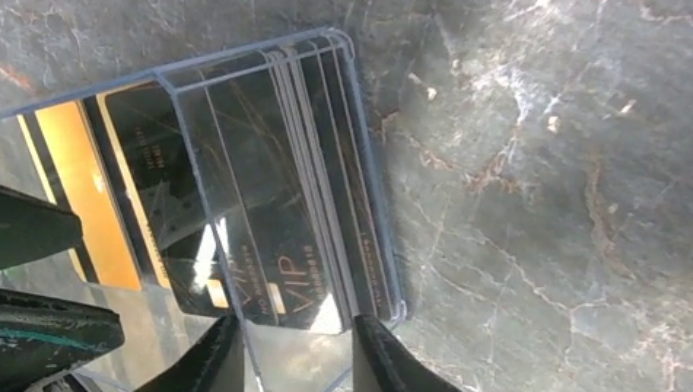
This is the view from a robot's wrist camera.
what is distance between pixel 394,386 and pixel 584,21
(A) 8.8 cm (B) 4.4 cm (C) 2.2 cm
A

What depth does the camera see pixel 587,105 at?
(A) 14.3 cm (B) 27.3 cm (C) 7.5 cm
A

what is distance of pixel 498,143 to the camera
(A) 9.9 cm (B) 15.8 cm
B

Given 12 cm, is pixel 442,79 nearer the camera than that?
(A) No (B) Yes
A

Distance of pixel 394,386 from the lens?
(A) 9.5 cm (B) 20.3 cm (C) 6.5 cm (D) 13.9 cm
A

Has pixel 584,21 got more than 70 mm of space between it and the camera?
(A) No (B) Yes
B

